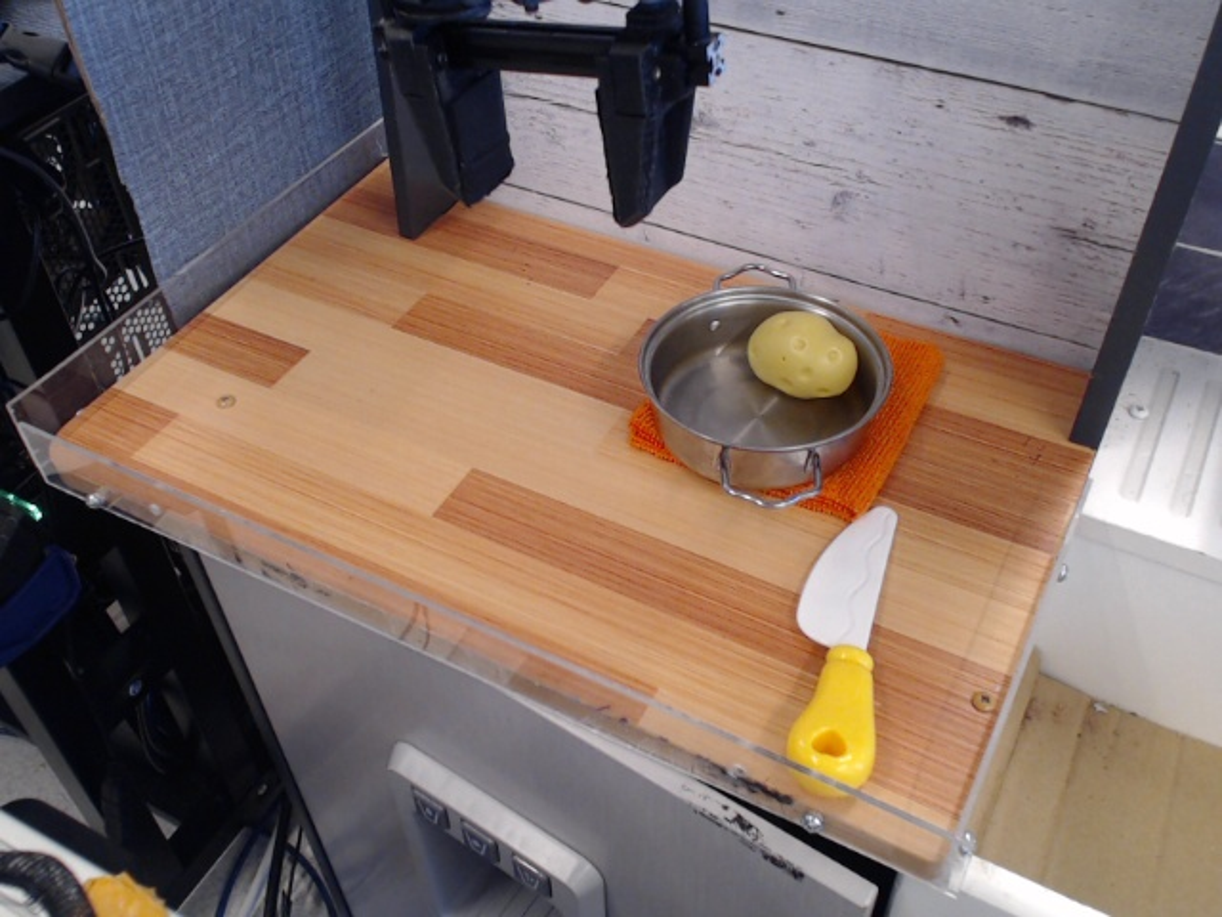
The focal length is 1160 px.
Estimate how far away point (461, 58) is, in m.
0.312
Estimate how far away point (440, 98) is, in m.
0.312
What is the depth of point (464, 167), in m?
0.329
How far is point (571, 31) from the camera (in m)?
0.296
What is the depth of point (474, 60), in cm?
31.0
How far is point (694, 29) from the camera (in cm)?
27.8
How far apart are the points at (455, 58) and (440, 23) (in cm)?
1.0
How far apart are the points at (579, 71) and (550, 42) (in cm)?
1.0
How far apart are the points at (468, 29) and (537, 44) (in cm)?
2.2
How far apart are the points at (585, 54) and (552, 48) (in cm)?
0.9
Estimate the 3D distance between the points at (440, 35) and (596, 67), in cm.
5.1
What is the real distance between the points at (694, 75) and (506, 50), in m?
0.053
